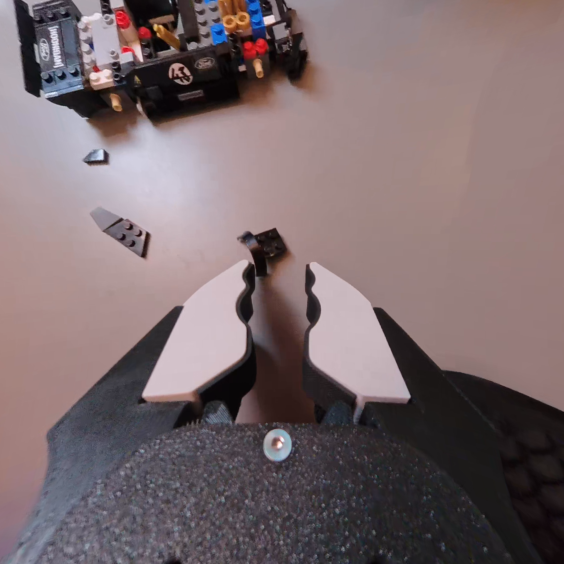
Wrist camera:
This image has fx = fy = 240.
The spot at (29, 114) is at a depth of 16.9 centimetres.
Measured in 3D, the distance from the spot at (29, 114) to the spot at (253, 6) is 17.2 centimetres.
From the lens, the spot at (40, 377) is about 15.2 centimetres away.
Taking depth into account, the spot at (498, 290) and the spot at (555, 118) are 12.2 centimetres apart.
As the crow flies, the spot at (176, 244) to the spot at (40, 377) is 12.2 centimetres.
In camera coordinates, the spot at (253, 6) has a depth of 14.2 centimetres.
